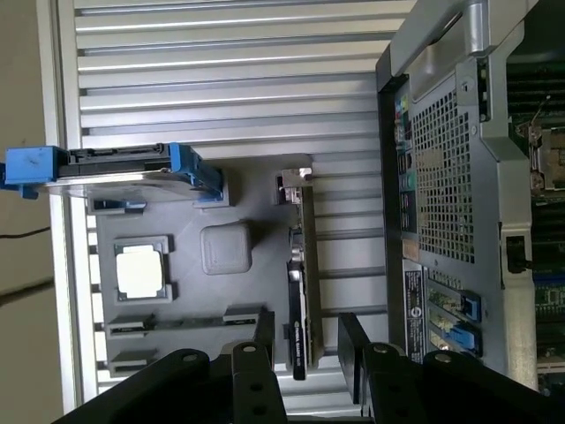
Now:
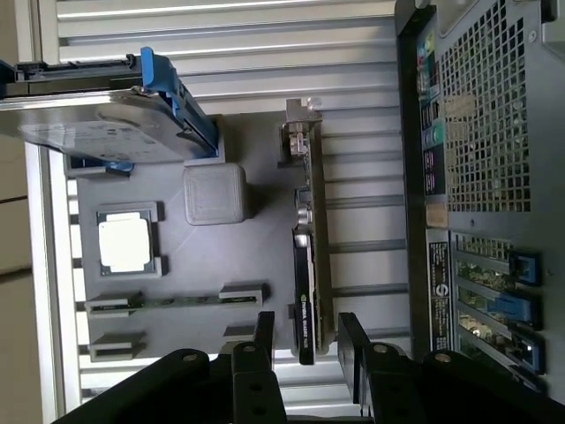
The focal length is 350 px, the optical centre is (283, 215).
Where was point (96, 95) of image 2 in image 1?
[132, 174]
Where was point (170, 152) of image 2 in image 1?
[181, 196]
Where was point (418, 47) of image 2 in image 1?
[396, 102]
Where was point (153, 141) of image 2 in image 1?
[169, 192]
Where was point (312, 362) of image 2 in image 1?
[303, 378]
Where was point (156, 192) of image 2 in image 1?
[167, 225]
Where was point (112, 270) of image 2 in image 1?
[128, 296]
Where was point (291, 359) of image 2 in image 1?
[286, 372]
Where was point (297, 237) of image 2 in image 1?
[291, 272]
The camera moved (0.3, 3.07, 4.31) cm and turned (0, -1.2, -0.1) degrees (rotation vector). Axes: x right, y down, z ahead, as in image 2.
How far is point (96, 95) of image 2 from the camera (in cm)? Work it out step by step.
Match in image 1: (132, 174)
Lens distortion: small
Without the rotation = (132, 174) rotated by (0, 1.2, 0.1) degrees = (141, 174)
Parallax in y = 174 - 95 = 79 px
Pixels from centre = 174 - 215 = -41 px
Depth = (focal length × move down - pixels from centre × move ahead) / parallax = (350 × 3.07 - (-41) × 4.31) / 79 = (1074.5 - (-176.71)) / 79 = 1251.21 / 79 = 15.8 cm
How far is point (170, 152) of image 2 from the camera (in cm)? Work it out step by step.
Match in image 1: (181, 196)
Lens distortion: small
Without the rotation = (181, 196) rotated by (0, 1.2, 0.1) degrees = (189, 196)
Parallax in y = 196 - 152 = 44 px
Pixels from centre = 196 - 215 = -19 px
Depth = (focal length × move down - pixels from centre × move ahead) / parallax = (350 × 3.07 - (-19) × 4.31) / 44 = (1074.5 - (-81.89)) / 44 = 1156.39 / 44 = 26.3 cm
